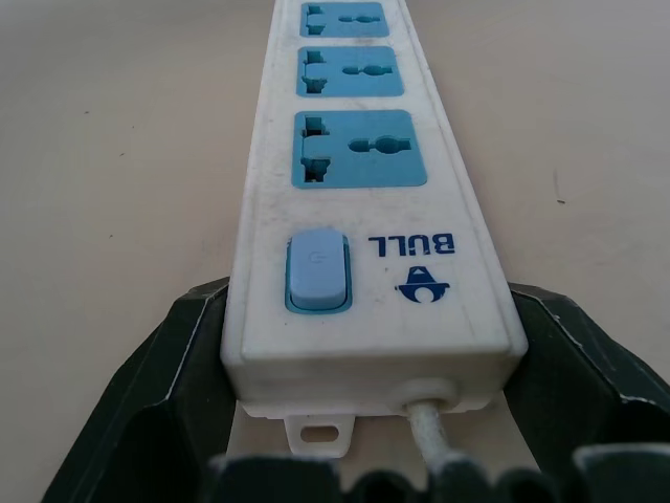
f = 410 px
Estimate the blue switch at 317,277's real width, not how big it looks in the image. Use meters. 0.011 m, roughly.
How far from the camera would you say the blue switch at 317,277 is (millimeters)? Approximately 76 mm.
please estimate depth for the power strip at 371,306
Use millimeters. Roughly 75 mm.
